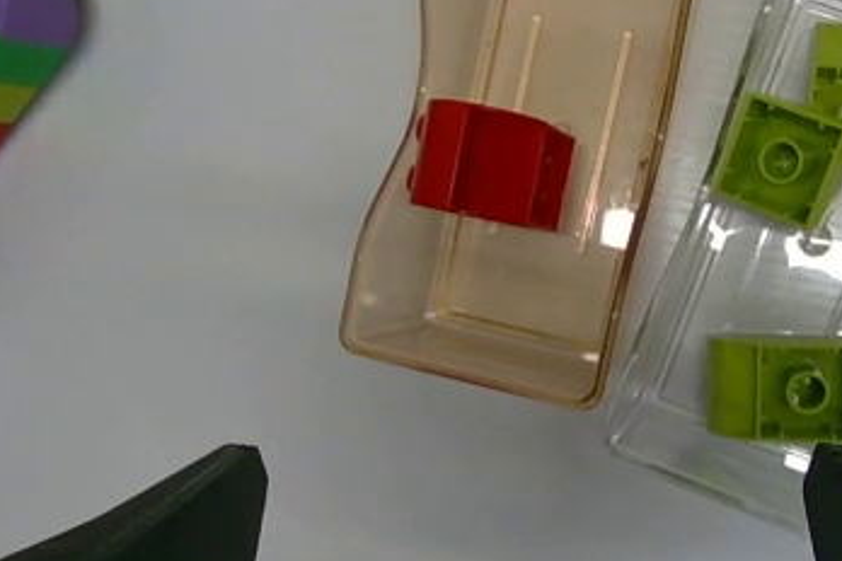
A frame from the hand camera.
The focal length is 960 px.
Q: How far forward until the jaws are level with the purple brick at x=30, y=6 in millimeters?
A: 220 mm
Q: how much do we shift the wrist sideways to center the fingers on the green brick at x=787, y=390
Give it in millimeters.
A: Right: 78 mm
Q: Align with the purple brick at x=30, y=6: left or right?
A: Left
